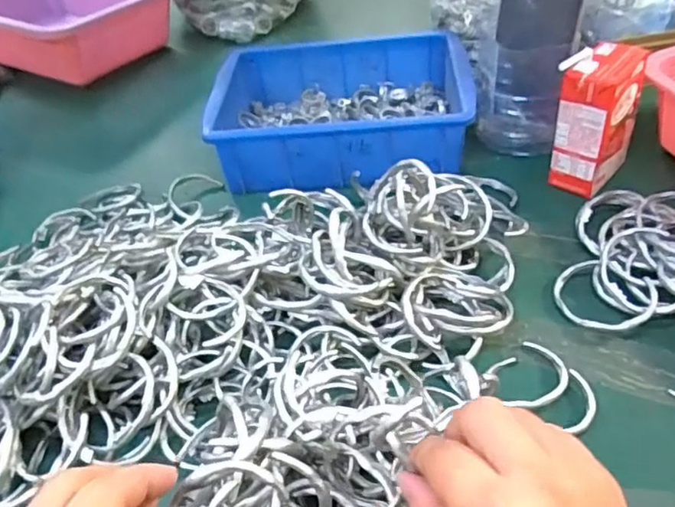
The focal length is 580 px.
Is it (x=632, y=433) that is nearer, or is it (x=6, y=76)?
(x=632, y=433)

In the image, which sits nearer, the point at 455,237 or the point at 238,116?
the point at 455,237

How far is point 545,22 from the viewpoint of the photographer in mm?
509

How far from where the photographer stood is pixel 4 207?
0.605 m

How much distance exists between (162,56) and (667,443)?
763mm

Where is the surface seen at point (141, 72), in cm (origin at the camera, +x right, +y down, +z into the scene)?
(-26.7, -24.7, 79.5)

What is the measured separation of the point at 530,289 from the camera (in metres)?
0.432

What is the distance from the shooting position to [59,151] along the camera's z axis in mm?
691

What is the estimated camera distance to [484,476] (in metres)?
0.224

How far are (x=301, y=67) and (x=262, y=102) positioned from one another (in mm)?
57

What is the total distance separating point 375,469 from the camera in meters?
0.290

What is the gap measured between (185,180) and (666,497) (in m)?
0.460

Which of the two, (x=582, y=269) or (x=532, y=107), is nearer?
(x=582, y=269)

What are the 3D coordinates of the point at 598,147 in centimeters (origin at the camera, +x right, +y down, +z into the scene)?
(20.8, -8.4, 46.3)

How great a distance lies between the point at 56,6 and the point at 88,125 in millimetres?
321

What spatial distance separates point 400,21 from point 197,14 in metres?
0.326

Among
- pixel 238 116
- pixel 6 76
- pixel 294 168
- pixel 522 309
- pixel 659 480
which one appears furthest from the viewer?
pixel 6 76

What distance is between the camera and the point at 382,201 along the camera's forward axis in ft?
1.337

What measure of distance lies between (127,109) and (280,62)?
238 millimetres

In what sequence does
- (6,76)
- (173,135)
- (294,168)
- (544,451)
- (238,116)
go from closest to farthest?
(544,451) < (294,168) < (238,116) < (173,135) < (6,76)

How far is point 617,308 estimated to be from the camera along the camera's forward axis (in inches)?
15.77

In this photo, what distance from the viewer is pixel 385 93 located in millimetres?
616

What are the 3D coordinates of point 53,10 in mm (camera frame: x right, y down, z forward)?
(-443, -378, 907)
